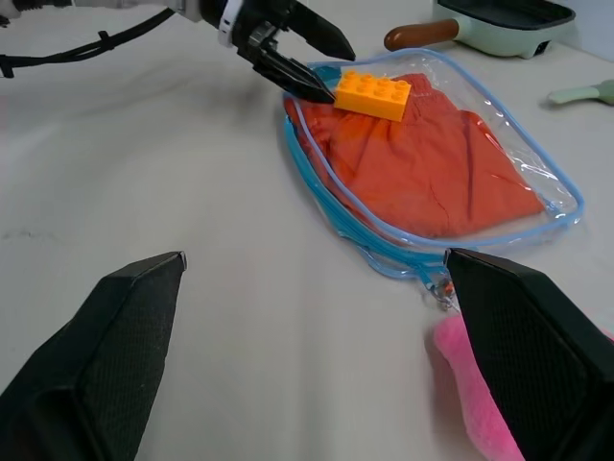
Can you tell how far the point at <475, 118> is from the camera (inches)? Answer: 14in
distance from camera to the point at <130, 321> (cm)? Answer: 7cm
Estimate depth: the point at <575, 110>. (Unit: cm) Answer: 42cm
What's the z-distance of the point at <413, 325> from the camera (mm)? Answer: 232mm
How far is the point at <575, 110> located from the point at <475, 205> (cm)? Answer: 25cm
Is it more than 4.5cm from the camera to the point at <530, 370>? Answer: yes
